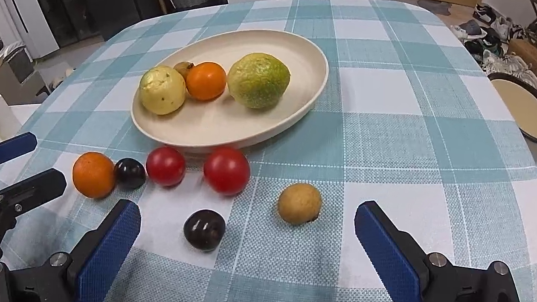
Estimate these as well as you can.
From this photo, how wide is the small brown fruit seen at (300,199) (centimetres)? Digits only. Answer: 2.6
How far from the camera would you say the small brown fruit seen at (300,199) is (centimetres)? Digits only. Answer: 14.1
